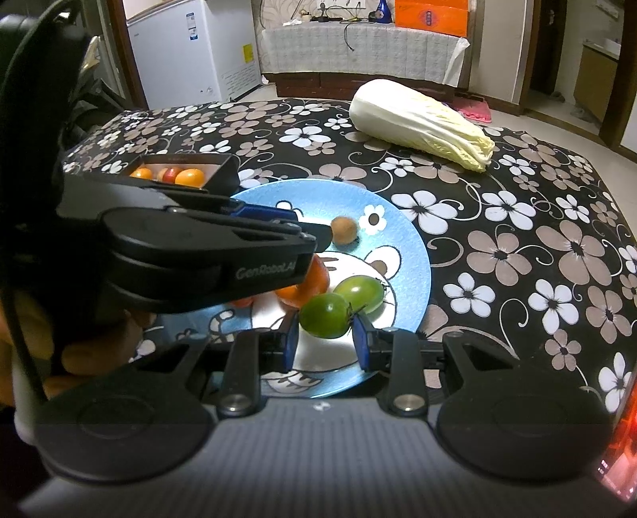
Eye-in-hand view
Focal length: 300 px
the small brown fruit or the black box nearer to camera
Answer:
the small brown fruit
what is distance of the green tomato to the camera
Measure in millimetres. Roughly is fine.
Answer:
approx. 132 mm
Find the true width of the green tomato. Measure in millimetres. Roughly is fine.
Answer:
approx. 23 mm
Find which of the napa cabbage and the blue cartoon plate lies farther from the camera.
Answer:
the napa cabbage
